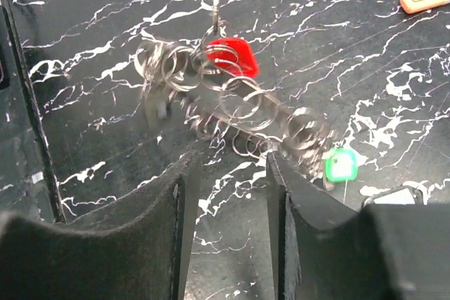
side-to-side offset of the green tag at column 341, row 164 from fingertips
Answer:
Roughly 87mm right.
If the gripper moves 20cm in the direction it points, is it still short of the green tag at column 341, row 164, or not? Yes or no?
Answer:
No.
